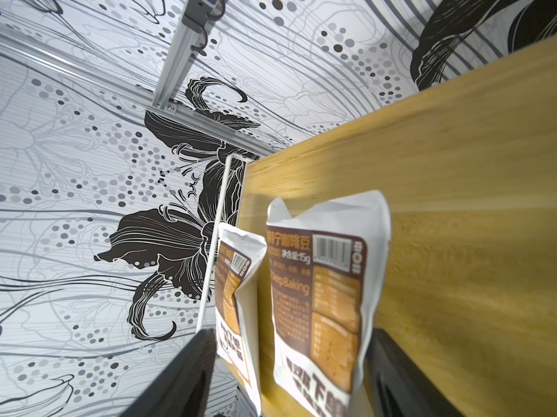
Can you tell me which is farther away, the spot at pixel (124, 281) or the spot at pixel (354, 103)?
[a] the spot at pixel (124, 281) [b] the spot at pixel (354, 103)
a
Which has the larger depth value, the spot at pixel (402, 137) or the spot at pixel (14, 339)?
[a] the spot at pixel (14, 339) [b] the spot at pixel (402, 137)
a
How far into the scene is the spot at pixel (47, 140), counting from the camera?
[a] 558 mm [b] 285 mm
a
